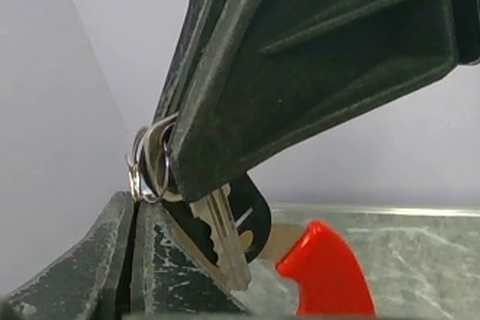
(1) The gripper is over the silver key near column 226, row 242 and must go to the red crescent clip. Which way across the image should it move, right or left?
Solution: right
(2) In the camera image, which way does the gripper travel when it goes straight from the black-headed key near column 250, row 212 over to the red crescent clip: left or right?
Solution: right
